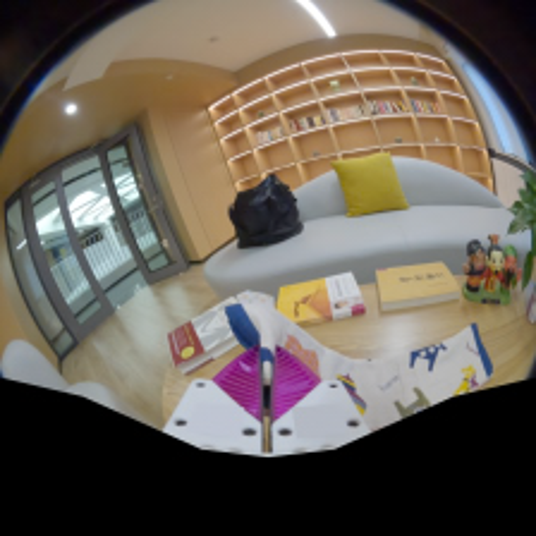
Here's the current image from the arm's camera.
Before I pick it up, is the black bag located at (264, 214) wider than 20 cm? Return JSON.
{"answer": true}
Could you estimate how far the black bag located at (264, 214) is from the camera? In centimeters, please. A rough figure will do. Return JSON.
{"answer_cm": 103}
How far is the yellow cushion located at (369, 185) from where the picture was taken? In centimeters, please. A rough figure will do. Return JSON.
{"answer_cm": 106}
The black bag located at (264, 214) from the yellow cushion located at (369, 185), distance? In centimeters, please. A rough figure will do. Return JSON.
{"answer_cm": 65}
